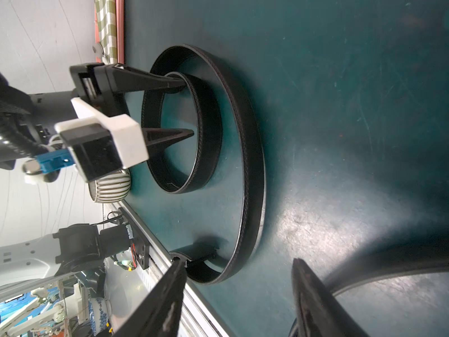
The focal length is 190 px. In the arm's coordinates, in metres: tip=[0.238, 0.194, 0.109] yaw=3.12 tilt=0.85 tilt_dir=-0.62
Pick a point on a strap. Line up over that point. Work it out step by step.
Strap: pixel (210, 131)
Spot straight below the gripper: (311, 224)
Offset right in the picture ≈ -0.113 m
Offset up in the picture ≈ 0.087 m
Picture right, in the arm's axes = (cos(yaw), sin(yaw)) = (cos(3.12), sin(3.12)) = (-1.000, 0.022)
Picture up, in the arm's axes = (-sin(yaw), cos(yaw)) = (-0.022, -1.000)
Move = offset right × picture right + offset up × picture up = -0.113 × (-1.000, 0.022) + 0.087 × (-0.022, -1.000) = (0.111, -0.089) m
Target = tip + move = (0.238, 0.194) + (0.111, -0.089) = (0.349, 0.105) m
Length of the move = √(0.111² + (-0.089)²) = 0.142 m
Lined up before moving (within 0.02 m)? 0.142 ≥ 0.02, so no
